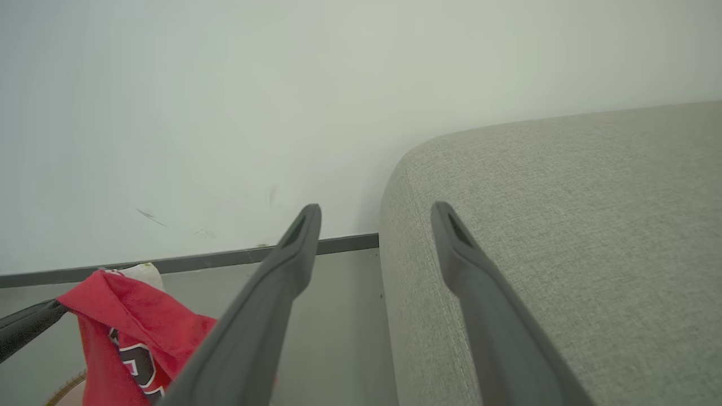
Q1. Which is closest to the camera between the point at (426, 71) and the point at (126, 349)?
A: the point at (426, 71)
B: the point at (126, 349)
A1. B: the point at (126, 349)

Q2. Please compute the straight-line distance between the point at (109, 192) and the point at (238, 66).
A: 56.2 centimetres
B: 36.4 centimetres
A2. B: 36.4 centimetres

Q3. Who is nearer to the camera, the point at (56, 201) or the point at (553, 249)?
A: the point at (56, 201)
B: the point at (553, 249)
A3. B: the point at (553, 249)

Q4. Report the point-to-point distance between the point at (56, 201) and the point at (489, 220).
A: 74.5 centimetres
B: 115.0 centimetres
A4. A: 74.5 centimetres

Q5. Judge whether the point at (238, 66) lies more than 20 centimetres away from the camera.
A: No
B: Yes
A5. B: Yes

